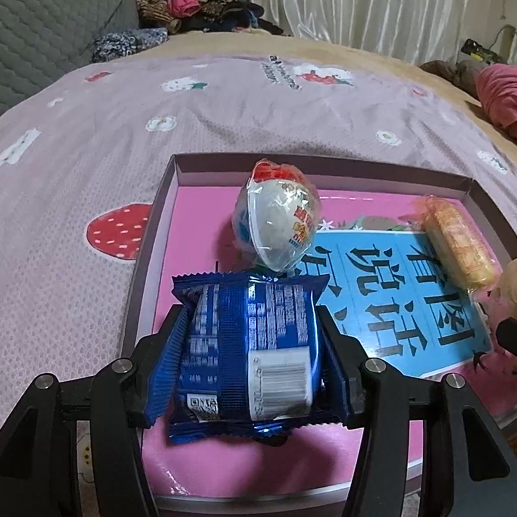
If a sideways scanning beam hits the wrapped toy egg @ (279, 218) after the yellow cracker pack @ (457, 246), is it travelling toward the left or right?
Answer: left
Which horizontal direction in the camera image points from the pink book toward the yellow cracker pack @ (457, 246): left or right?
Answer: right
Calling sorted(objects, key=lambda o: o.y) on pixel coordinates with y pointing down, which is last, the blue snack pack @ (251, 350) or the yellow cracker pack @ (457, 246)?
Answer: the blue snack pack
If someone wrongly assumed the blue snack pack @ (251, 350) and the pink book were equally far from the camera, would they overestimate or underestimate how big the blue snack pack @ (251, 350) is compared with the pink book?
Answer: overestimate
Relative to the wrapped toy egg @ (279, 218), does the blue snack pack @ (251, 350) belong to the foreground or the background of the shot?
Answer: the foreground
